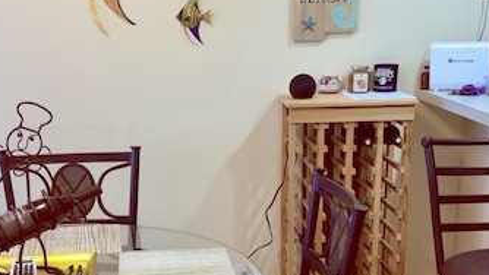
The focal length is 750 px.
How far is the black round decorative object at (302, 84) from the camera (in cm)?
279.1
